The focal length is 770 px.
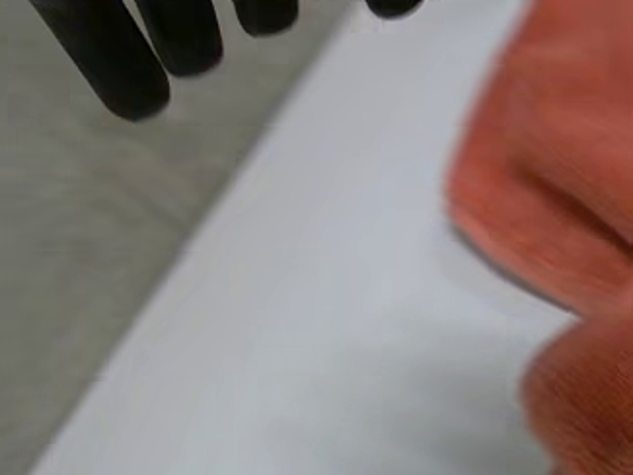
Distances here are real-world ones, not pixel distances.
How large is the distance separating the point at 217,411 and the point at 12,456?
198 mm

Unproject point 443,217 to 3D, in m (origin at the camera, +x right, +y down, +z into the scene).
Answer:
(0.070, -0.011, 0.417)

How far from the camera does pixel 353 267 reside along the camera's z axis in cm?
45.2

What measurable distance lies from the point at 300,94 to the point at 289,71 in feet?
0.094

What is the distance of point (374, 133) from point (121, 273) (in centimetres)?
23.0

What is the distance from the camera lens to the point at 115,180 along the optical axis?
0.605 m

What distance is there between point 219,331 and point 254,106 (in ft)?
0.746

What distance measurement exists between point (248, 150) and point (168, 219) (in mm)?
92

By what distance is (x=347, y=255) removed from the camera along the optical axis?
0.462m

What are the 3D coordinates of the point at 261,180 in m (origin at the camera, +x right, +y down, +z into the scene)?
(-0.042, -0.046, 0.615)

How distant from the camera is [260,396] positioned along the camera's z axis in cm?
44.6

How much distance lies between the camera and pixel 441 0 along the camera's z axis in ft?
1.911

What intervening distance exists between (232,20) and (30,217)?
0.750 ft

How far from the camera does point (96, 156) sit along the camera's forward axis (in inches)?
23.50

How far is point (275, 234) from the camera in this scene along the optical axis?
0.545m

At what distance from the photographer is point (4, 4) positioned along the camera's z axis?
1.829ft

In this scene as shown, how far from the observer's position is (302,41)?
68.9 cm

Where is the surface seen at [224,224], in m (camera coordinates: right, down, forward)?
(-0.071, -0.010, 0.614)
